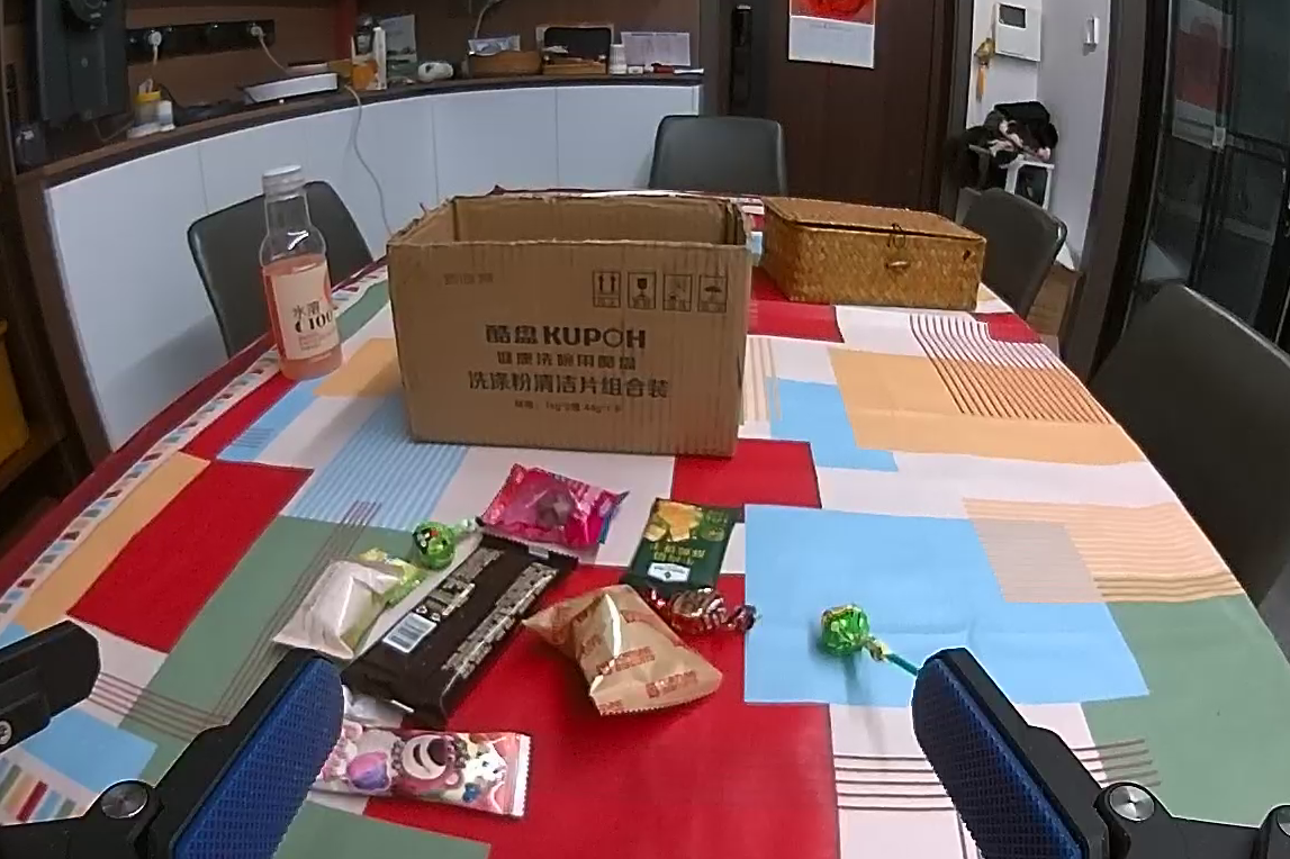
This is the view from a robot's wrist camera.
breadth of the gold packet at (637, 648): 6.9 centimetres
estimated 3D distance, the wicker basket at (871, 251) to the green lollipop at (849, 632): 54.8 centimetres
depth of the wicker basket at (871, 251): 72.8 centimetres
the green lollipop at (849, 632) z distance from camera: 30.8 centimetres
